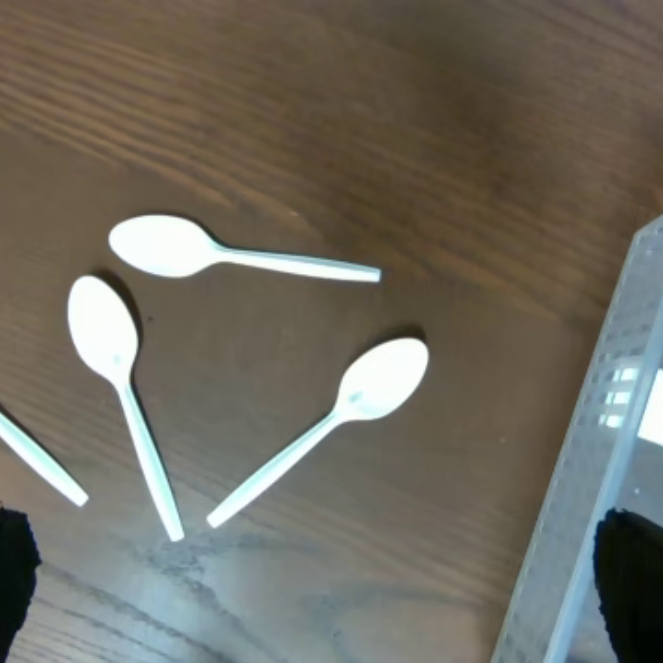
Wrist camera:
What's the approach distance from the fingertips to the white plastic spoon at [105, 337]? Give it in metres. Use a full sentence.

Looking down the gripper's axis, the fingertips are behind the white plastic spoon at [105, 337] by 0.256 m.

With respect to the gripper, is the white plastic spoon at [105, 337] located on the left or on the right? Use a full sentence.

With the gripper as reference, the white plastic spoon at [105, 337] sits to the left.

